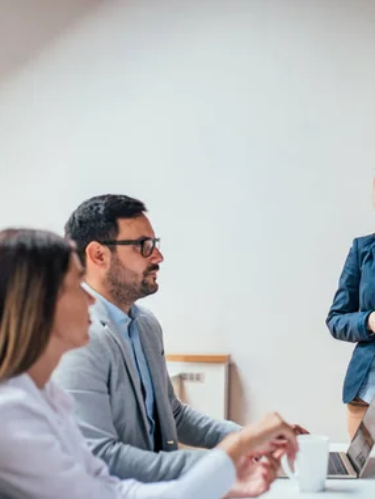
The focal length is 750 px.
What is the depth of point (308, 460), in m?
1.485
